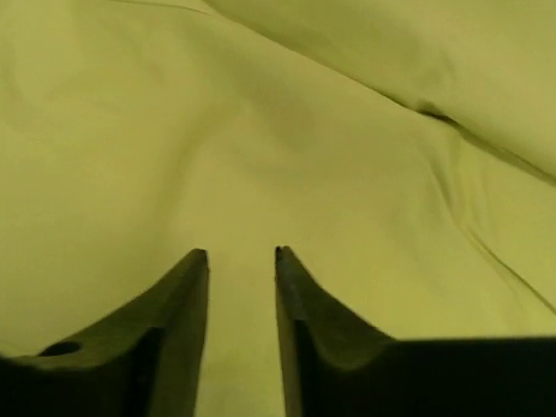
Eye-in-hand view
Operator: State the lateral offset of the cloth at (388, 90) with respect to the gripper tips.
Robot: 0.080 m to the right, approximately.
Operator: How far forward, along the gripper's axis, is the cloth at (388, 90) from the tips of the jaws?
Robot: Something like 0.138 m.
